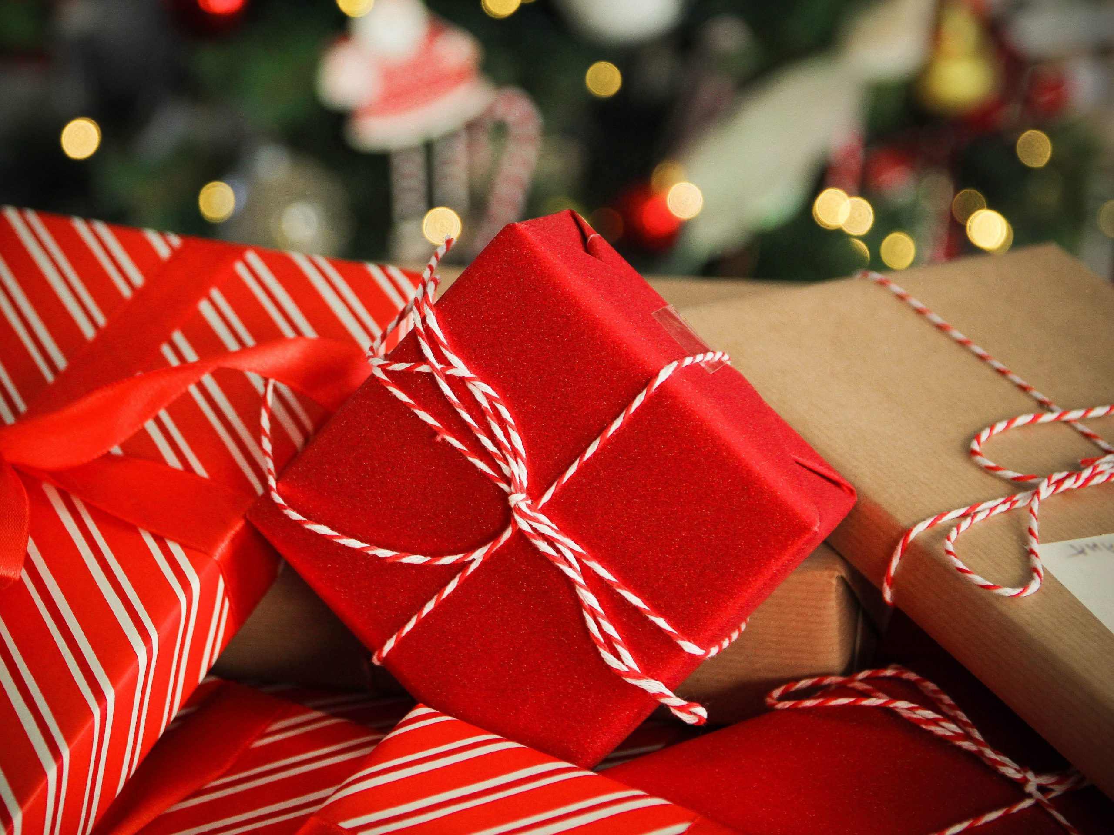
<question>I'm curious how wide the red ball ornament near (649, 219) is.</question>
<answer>3.7 centimetres</answer>
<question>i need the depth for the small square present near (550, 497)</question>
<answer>32.2 centimetres</answer>
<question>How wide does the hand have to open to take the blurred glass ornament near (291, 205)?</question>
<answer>6.0 centimetres</answer>
